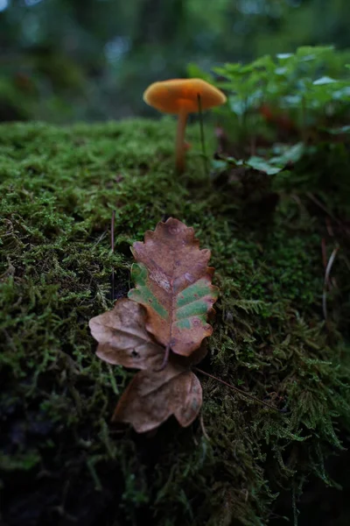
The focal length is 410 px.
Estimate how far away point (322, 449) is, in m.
0.214
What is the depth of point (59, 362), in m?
0.178
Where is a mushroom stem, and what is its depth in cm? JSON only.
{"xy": [180, 141], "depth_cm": 28.1}
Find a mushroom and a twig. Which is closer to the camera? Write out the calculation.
Mushroom: pixel (182, 104), depth ≈ 27.5 cm
Twig: pixel (113, 250), depth ≈ 22.3 cm
Depths: 22.3 < 27.5
Answer: twig
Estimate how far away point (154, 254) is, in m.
0.217
